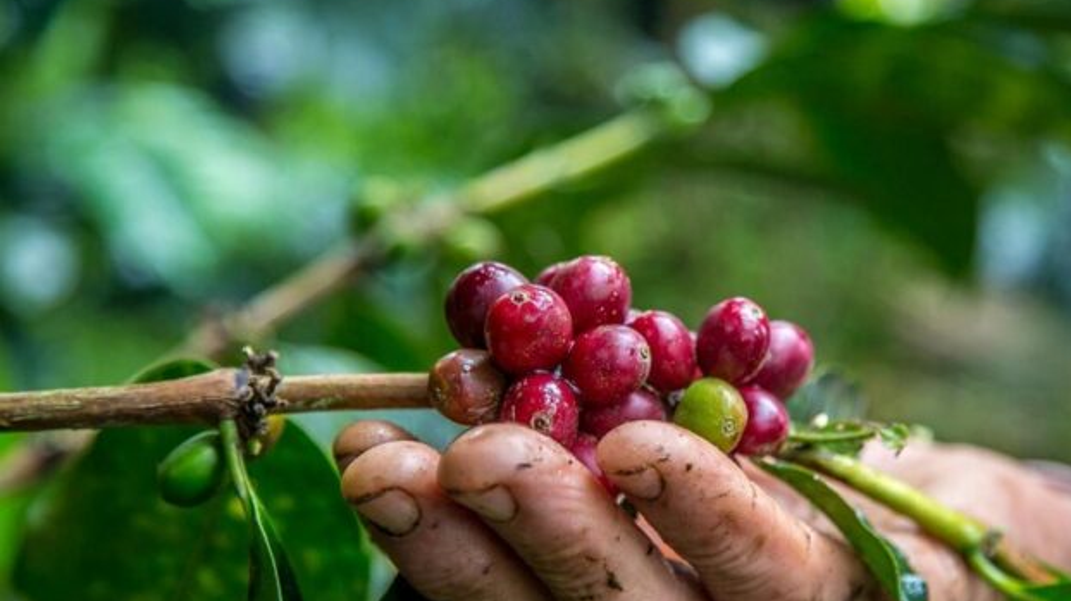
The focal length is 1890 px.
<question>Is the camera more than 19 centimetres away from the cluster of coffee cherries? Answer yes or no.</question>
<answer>Yes</answer>
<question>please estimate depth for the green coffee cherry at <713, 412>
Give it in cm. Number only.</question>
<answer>32.8</answer>
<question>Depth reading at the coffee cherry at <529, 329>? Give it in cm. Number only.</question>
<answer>31.8</answer>
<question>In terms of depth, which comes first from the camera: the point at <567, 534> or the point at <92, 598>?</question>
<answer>point at <567, 534></answer>
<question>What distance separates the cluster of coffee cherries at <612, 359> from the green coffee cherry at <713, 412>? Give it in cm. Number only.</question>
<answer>2.1</answer>
